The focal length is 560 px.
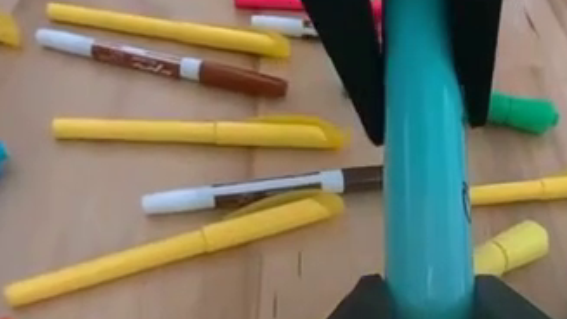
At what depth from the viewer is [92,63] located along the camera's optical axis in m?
0.32

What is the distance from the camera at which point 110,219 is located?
25.5 centimetres

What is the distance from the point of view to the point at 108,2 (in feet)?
1.18

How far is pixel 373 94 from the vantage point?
12.9cm

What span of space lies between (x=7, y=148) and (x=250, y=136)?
0.359ft

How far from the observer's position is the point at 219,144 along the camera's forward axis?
0.28m

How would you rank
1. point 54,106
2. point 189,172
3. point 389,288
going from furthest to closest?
point 54,106 > point 189,172 > point 389,288

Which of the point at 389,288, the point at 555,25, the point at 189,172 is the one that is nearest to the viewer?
the point at 389,288

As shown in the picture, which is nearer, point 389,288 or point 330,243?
point 389,288

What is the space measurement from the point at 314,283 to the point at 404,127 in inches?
5.40

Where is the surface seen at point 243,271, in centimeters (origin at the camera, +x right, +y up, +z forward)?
(-1.6, -4.7, 23.8)

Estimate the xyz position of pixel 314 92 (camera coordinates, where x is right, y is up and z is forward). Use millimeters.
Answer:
(18, 36, 315)

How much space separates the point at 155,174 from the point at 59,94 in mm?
73

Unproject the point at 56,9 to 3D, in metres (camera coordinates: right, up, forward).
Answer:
(-0.123, 0.082, 0.343)

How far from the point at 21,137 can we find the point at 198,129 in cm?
8.1

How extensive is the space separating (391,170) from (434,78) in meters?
0.02

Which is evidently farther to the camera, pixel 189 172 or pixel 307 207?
pixel 189 172

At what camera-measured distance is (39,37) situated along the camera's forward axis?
327 millimetres

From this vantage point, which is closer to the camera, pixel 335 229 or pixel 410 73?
pixel 410 73

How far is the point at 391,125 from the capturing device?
11.4cm

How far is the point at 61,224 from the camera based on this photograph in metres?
0.25

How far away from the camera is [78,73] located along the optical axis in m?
0.32

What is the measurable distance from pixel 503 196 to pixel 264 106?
132 mm
